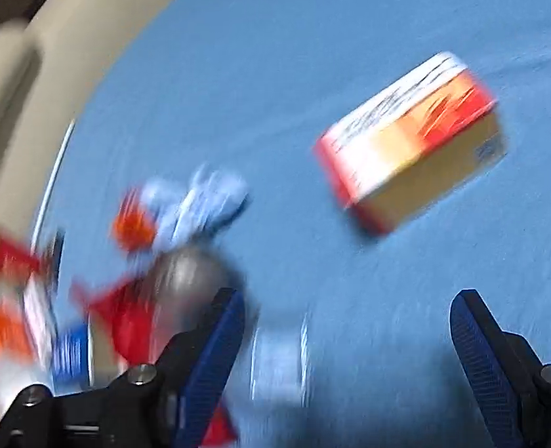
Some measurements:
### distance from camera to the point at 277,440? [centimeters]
20.9cm

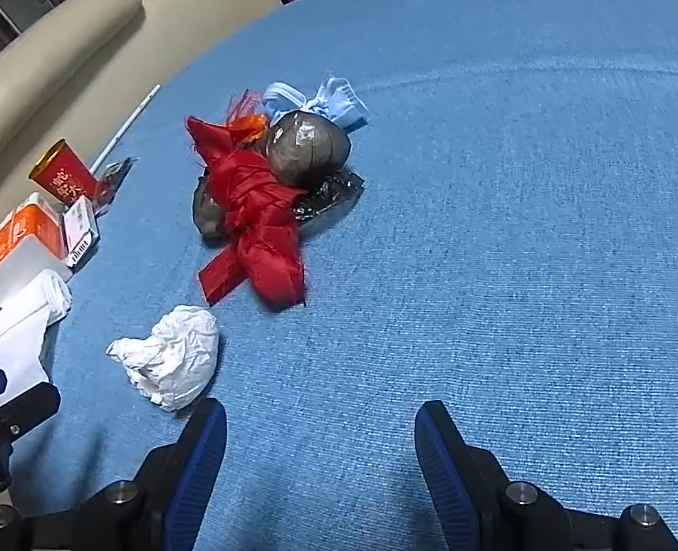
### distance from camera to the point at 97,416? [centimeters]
26.2cm

